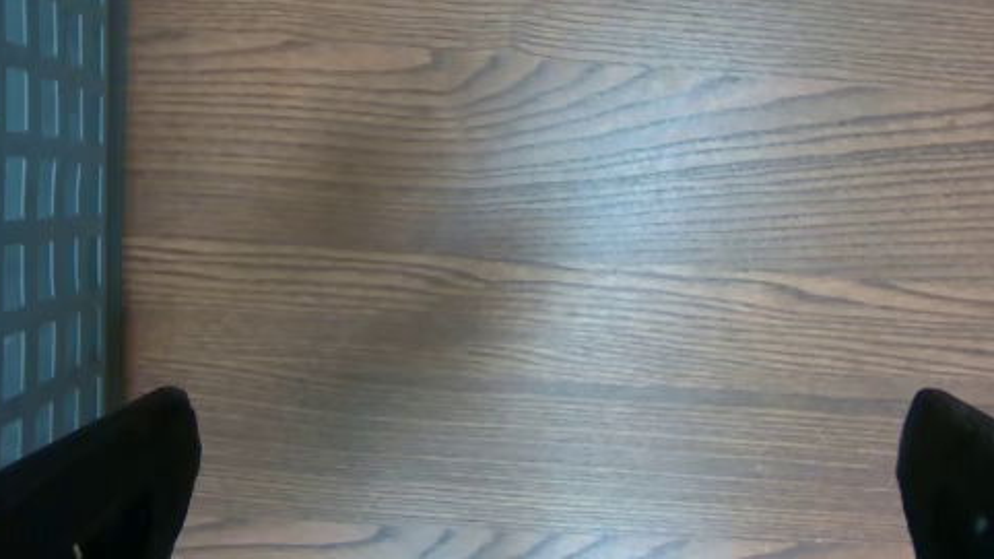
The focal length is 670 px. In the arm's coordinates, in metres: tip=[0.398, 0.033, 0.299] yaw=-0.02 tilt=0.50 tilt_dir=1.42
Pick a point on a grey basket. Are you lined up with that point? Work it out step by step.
Grey basket: pixel (1, 36)
Where the gripper would land: (501, 265)
Error right in the image ≈ -0.203 m
Error up in the image ≈ 0.100 m
Image right, in the arm's axes = (cos(yaw), sin(yaw)) = (cos(-0.02), sin(-0.02)) = (1.000, -0.020)
Image up, in the arm's axes = (-sin(yaw), cos(yaw)) = (0.020, 1.000)
Move = error right × image right + error up × image up = -0.203 × (1.000, -0.020) + 0.100 × (0.020, 1.000) = (-0.201, 0.104) m
New position = tip + move = (0.398, 0.033) + (-0.201, 0.104) = (0.197, 0.137) m
Length of the move = √((-0.201)² + 0.104²) = 0.226 m
Lined up (within 0.02 m)? 0.226 ≥ 0.02, so no
